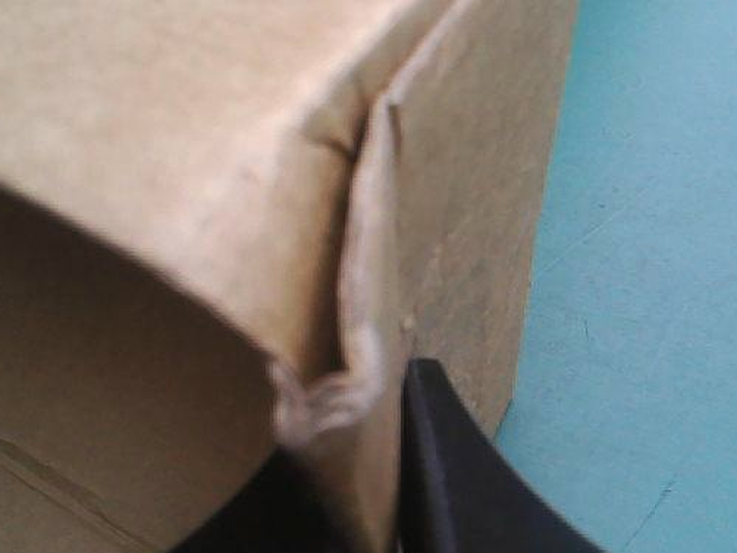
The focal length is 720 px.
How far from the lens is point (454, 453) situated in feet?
0.29

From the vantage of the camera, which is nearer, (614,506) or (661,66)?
(614,506)

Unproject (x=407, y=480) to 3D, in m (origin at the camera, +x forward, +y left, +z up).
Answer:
(0.093, -0.005, -0.025)

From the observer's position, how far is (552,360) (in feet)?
0.80

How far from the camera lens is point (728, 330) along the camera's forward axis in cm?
24.2

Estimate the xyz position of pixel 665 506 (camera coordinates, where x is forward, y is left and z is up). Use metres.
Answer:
(0.217, -0.087, -0.067)

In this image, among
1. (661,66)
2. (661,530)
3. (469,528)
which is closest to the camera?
(469,528)

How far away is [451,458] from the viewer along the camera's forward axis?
0.09m

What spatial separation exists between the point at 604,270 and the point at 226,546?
212mm

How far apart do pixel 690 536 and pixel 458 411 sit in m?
0.15

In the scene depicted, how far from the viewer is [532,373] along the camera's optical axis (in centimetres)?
24.1

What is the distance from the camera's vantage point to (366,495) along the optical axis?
0.08 metres

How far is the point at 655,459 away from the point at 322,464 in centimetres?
17.9

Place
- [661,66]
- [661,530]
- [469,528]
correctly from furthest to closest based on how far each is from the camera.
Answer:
1. [661,66]
2. [661,530]
3. [469,528]

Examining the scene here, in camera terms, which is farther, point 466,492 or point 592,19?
point 592,19

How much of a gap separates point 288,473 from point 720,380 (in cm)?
19.3

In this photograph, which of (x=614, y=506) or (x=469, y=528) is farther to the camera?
(x=614, y=506)

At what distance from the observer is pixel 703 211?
0.27 m

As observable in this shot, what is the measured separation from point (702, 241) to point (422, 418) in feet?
0.65

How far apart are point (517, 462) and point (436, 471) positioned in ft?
0.50

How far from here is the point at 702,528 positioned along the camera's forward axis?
0.21m

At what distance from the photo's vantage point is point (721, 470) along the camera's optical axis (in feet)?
0.73

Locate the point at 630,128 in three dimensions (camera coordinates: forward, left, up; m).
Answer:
(0.286, -0.104, 0.059)
